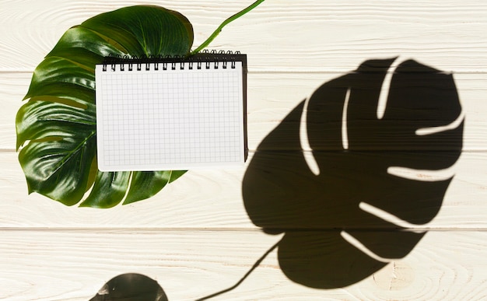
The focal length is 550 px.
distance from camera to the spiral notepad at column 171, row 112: 78 centimeters
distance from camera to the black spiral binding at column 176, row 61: 78 centimeters
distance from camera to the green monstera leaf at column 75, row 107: 75 centimeters
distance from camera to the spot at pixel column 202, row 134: 78 centimeters
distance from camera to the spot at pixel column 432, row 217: 80 centimeters
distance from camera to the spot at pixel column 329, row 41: 80 centimeters
